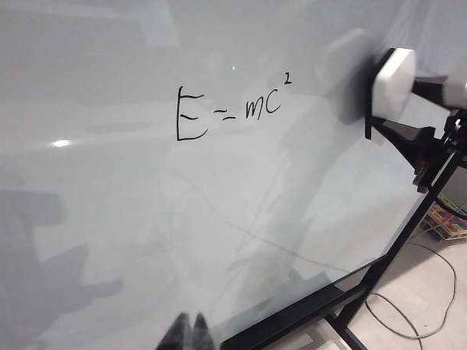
To be in line with the eraser located at column 393, row 84, the fingertips should slide 202 millimeters to the right.
The forward offset of the eraser located at column 393, row 84 from the gripper's fingertips along the approach axis is 357 millimeters.
